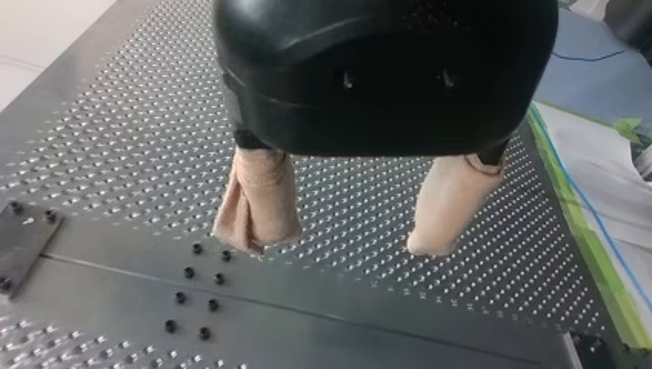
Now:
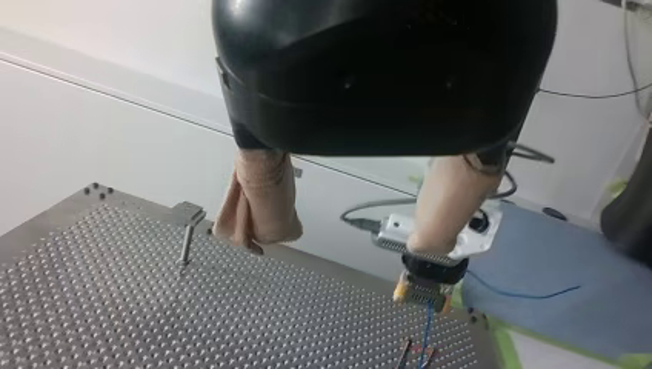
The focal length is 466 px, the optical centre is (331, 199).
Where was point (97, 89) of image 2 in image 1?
out of view
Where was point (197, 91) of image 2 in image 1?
out of view
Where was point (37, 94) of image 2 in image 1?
out of view
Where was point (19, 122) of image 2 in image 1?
out of view
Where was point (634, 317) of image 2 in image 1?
[629, 93]
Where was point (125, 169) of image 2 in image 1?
out of view
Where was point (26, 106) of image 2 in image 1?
out of view
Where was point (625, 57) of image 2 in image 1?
out of view
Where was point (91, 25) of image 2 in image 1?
out of view
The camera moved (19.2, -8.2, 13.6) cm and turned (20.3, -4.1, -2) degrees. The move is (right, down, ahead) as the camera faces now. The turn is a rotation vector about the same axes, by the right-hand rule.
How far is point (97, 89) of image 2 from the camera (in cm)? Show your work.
Same point in image 1: out of view, so can't triangulate
Estimated depth ≈ 127.9 cm
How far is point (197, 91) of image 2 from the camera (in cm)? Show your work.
Same point in image 1: out of view, so can't triangulate
Estimated depth ≈ 146.3 cm
